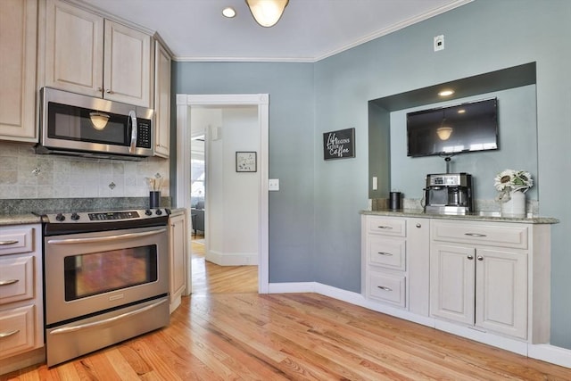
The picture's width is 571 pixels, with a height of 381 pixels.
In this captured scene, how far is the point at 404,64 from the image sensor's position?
2.49 metres

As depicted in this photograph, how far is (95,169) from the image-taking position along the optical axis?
2.51 meters

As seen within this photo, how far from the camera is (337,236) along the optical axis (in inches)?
115

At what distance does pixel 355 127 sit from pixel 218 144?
2348mm

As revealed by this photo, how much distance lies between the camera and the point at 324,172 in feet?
9.95

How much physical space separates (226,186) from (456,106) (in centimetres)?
303

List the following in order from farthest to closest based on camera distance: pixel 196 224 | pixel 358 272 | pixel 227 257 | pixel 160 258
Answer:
1. pixel 196 224
2. pixel 227 257
3. pixel 358 272
4. pixel 160 258

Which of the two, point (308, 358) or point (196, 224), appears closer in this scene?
point (308, 358)

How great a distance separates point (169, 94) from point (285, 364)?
8.68 feet

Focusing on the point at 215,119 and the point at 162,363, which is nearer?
the point at 162,363

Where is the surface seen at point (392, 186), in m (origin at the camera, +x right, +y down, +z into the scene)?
(1.10, -0.05, 2.98)

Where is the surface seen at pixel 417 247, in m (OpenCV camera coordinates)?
(1.06, 0.46, 2.33)

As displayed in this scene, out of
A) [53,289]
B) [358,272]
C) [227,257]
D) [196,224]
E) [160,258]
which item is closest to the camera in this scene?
[53,289]

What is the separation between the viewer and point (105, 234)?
197cm

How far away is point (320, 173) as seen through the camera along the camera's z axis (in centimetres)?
306

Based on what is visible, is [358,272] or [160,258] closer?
[160,258]

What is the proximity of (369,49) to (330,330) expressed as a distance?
2.49 metres

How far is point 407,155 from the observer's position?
9.37 feet

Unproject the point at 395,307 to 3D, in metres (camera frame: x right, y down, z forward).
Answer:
(0.94, 1.00, 2.47)

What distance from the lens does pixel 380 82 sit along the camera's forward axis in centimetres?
264

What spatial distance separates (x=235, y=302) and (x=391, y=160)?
2130mm

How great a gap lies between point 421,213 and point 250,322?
64.8 inches

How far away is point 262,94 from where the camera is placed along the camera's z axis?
3070 millimetres
